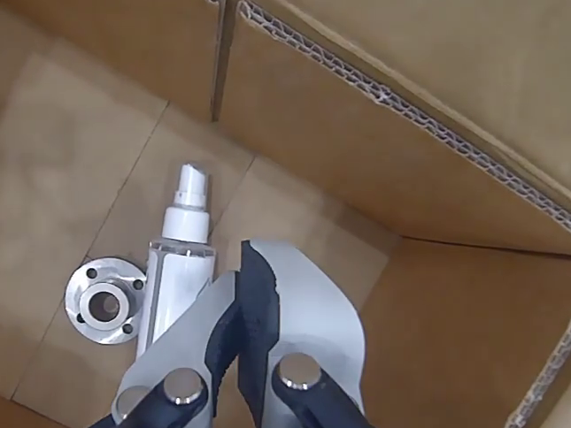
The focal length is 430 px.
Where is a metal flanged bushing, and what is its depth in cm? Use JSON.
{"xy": [106, 288], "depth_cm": 25.3}
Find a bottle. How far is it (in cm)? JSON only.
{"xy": [181, 259], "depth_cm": 23.6}
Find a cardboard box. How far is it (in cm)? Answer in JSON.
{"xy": [504, 42], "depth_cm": 9.2}
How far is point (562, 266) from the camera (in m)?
0.147
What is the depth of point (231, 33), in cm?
12.6
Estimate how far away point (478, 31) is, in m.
0.092
